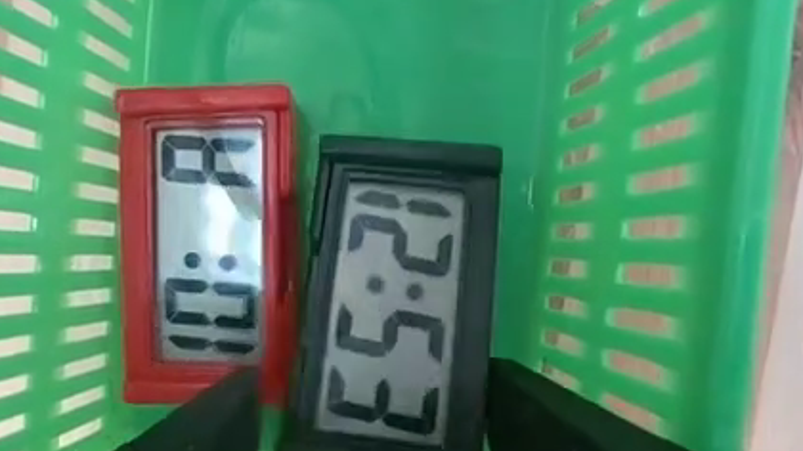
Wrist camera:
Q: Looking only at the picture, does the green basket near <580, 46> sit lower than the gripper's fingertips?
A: no
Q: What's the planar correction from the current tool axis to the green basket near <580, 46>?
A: 1.5 inches to the right; 2.2 inches up
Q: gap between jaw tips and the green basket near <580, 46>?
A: approx. 3.0 inches
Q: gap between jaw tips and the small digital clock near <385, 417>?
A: approx. 0.4 inches
